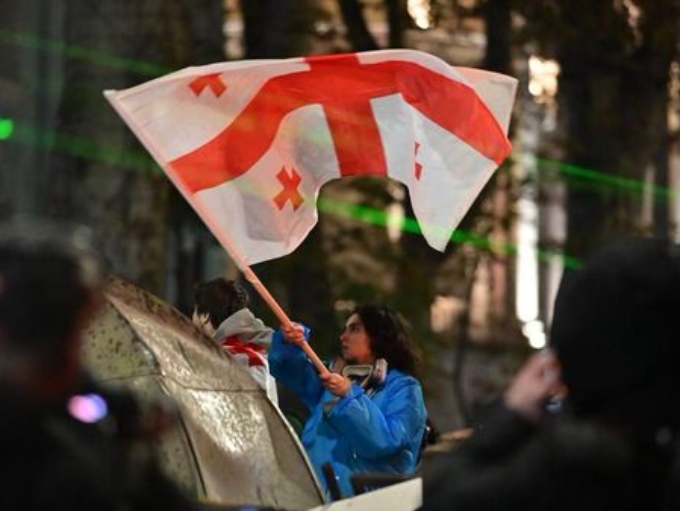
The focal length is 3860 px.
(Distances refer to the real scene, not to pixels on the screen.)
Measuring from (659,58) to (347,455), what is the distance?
22.7m

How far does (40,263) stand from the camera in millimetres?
6471

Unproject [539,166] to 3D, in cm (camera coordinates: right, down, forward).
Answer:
(201, -90, 3890)

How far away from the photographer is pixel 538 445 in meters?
7.19

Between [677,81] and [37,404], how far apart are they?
33.4 meters

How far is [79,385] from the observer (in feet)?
22.0

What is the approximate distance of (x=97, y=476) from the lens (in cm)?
641

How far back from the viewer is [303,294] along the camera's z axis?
106ft

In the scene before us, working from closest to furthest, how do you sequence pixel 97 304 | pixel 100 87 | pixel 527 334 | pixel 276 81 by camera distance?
pixel 97 304 → pixel 276 81 → pixel 100 87 → pixel 527 334

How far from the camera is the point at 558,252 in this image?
3957cm

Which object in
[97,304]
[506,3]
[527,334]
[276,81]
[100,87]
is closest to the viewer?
[97,304]

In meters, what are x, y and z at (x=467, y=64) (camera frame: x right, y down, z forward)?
(1.20, -1.80, 36.53)

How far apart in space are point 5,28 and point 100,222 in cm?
758

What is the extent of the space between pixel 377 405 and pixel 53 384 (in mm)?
7855

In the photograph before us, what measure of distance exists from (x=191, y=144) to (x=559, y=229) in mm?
57337

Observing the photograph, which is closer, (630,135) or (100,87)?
(100,87)

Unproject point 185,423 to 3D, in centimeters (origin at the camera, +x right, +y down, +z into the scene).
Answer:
(-46, 50, 1146)

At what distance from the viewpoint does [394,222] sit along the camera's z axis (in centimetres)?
4118

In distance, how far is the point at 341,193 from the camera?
37.2 meters

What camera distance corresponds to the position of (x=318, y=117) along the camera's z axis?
47.8 ft

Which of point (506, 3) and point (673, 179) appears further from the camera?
point (673, 179)

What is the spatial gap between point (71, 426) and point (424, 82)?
8008mm

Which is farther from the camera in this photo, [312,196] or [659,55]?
[659,55]
